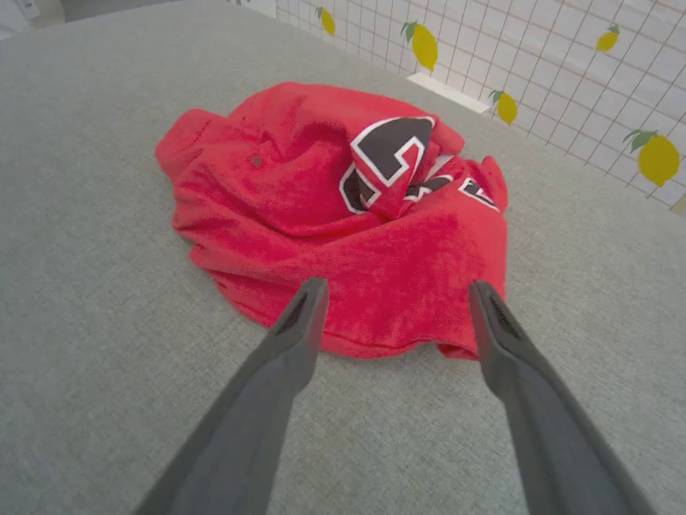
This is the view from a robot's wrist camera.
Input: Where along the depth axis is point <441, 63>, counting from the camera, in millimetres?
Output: 837
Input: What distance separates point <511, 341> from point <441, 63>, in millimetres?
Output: 930
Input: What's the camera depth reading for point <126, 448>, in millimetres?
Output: 160
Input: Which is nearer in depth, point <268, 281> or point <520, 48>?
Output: point <268, 281>
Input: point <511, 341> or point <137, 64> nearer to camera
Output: point <511, 341>
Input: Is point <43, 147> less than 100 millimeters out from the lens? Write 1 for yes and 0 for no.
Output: 0
